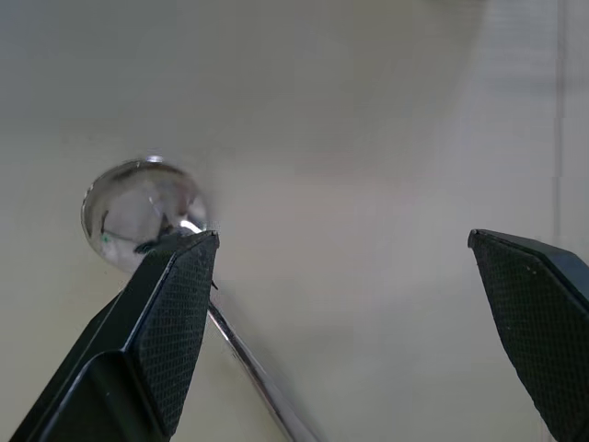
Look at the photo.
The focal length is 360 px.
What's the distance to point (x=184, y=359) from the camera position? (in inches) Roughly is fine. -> Close to 3 in.
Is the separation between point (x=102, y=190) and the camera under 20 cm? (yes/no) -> Yes
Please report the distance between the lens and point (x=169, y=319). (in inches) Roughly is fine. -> 3 in, roughly.
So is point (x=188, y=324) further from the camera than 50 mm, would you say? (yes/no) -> Yes
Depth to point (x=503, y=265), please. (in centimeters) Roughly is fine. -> It's roughly 9 cm from the lens.
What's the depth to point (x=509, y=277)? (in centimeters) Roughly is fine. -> I'd estimate 8 cm.
